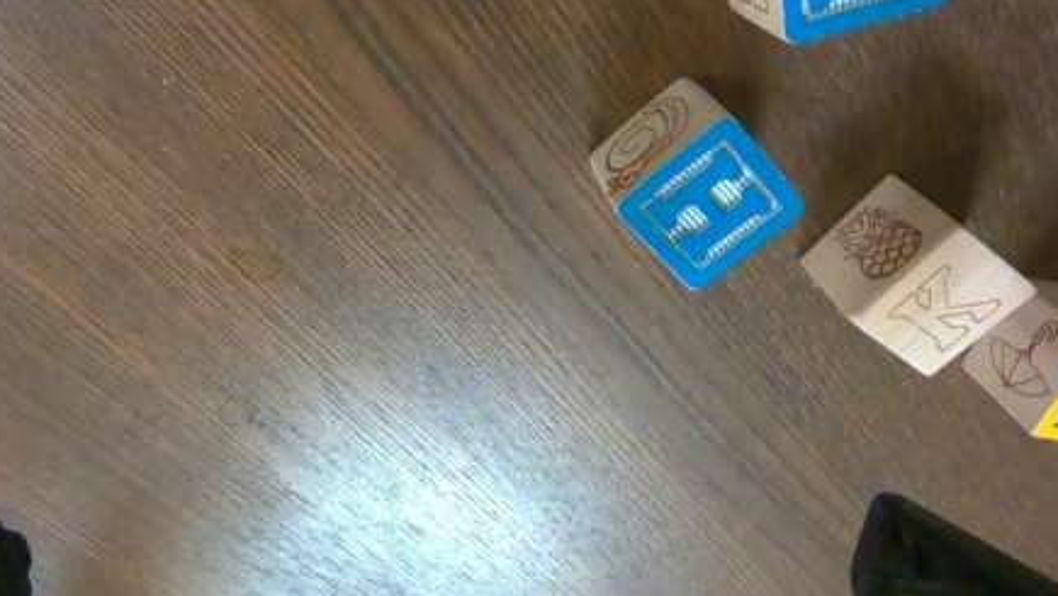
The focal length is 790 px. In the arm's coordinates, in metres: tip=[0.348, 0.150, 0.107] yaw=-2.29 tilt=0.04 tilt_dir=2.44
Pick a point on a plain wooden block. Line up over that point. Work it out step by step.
Plain wooden block: pixel (910, 276)
Going straight down, the gripper lands at: (414, 193)
Gap right in the image: about 0.110 m
Gap up in the image: about -0.006 m
Image right, in the arm's axes = (cos(yaw), sin(yaw)) = (cos(-2.29), sin(-2.29)) = (-0.659, -0.752)
Image up, in the arm's axes = (-sin(yaw), cos(yaw)) = (0.752, -0.659)
Move = gap right * image right + gap up * image up = 0.110 * (-0.659, -0.752) + (-0.006) * (0.752, -0.659) = (-0.077, -0.079) m
Target = tip + move = (0.348, 0.150) + (-0.077, -0.079) = (0.271, 0.071) m
Distance to move = sqrt((-0.077)^2 + (-0.079)^2) = 0.110 m
Lined up before moving (within 0.02 m)? 0.110 >= 0.02, so no
